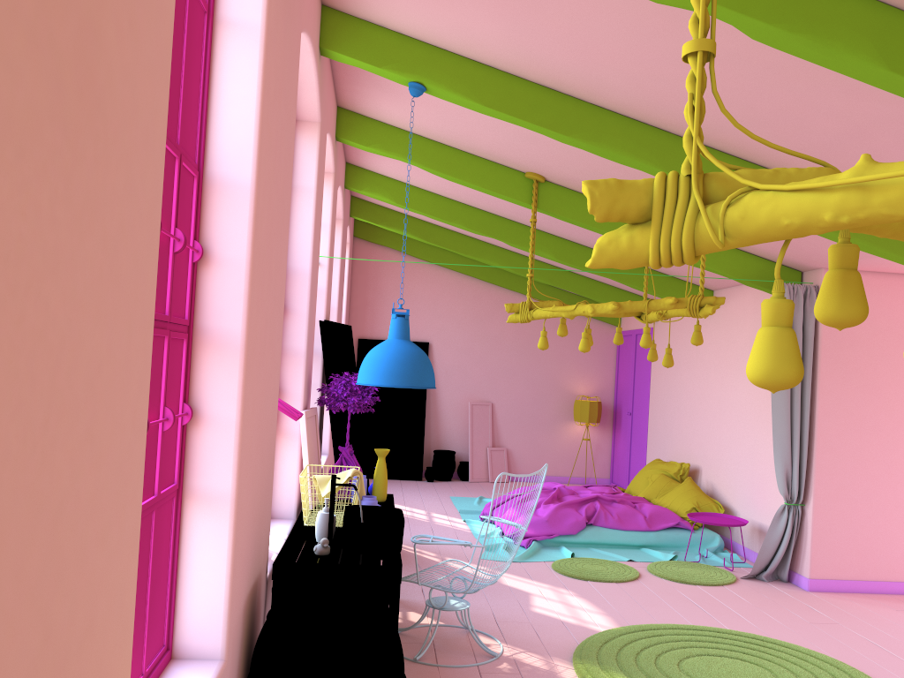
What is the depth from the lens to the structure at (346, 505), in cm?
438.1
